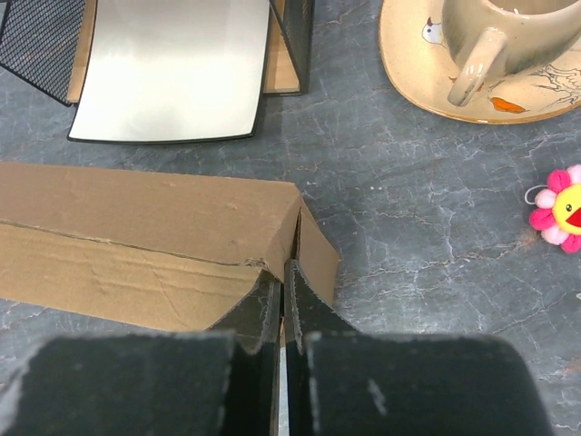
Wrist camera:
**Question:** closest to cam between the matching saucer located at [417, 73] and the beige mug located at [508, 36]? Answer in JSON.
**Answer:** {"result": "beige mug"}

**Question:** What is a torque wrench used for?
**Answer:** It is used to tighten a bolt or nut to a specific torque.

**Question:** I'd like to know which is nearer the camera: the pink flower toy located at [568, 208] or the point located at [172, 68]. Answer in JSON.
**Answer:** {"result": "pink flower toy"}

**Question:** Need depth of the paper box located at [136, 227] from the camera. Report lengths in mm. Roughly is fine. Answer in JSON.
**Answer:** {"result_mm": 150}

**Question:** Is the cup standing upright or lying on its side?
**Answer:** The cup is standing upright.

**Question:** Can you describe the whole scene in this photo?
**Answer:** A black gripper reaches over a dark grey, stone-like surface, with a long brown cardboard object at its tips. A cup on a cream saucer and a pink flower toy with a yellow face are on the right. At the top left there is a pale panel with a dark edge, next to black mesh and wood-coloured parts.

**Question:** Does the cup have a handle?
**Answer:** Yes, the cup has a handle.

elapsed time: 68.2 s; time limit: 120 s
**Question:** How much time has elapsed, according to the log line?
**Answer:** 68.2 s

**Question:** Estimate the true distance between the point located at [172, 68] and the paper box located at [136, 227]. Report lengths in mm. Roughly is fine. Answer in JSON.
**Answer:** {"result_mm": 286}

